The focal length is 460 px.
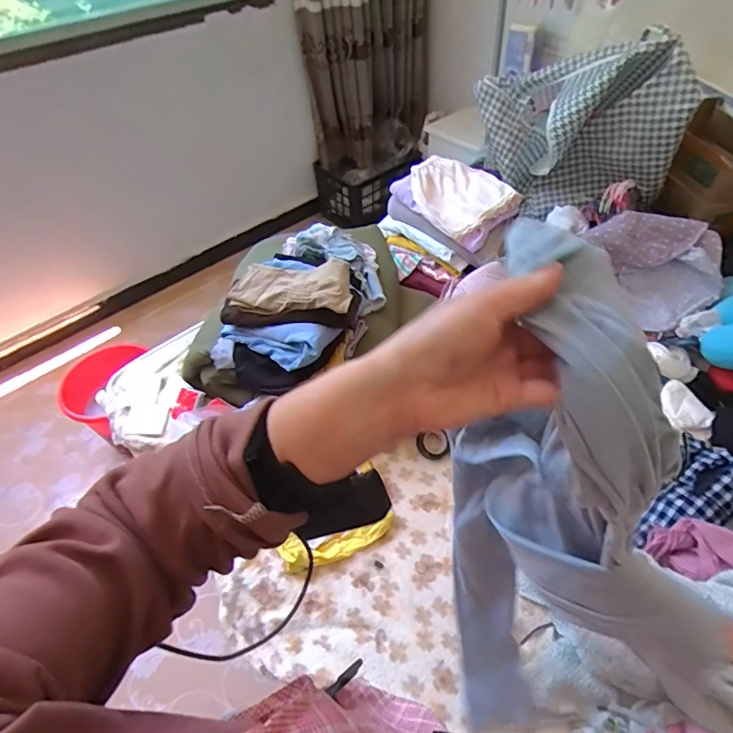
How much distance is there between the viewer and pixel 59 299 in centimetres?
170.0

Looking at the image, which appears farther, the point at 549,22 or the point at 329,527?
the point at 549,22

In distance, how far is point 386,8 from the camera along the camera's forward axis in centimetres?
183.7

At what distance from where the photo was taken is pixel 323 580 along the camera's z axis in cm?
81.9

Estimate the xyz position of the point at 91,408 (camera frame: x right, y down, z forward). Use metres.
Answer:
(-0.789, 0.120, 1.322)

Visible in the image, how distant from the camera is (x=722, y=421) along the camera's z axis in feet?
3.13

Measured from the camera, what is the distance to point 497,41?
58.97 inches

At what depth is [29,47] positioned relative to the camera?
104.2 cm

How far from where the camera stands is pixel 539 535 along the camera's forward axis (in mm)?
443

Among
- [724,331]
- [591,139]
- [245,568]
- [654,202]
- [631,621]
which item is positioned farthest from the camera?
[654,202]

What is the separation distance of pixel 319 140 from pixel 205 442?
80.47 inches

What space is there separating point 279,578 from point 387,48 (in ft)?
6.80

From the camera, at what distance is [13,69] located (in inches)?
40.86

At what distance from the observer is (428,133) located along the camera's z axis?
2.07 metres

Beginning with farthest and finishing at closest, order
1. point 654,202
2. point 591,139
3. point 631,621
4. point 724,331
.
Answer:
point 654,202
point 591,139
point 724,331
point 631,621

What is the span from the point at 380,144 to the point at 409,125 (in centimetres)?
19.1

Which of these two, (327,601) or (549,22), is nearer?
(327,601)

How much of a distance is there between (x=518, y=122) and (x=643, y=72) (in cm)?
30.0

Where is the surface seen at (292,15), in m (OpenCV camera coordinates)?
(-0.281, -1.339, 1.757)

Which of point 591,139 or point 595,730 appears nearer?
point 595,730

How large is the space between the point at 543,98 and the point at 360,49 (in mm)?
943

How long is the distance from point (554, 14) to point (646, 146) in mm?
893

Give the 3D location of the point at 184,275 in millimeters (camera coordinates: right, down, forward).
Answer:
(-769, -384, 1947)
